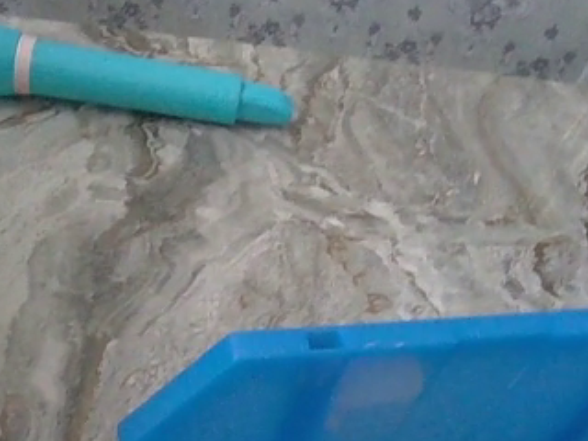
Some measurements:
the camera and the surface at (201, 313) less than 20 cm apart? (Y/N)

N.

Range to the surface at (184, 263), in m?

I'd say 0.392 m.

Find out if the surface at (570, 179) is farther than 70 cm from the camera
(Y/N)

N.

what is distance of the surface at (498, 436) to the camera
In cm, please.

The camera is 31.7 cm from the surface at (498, 436).

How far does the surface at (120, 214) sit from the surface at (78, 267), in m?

Close to 0.046 m.

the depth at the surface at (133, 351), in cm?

Somewhere near 34.6 cm.

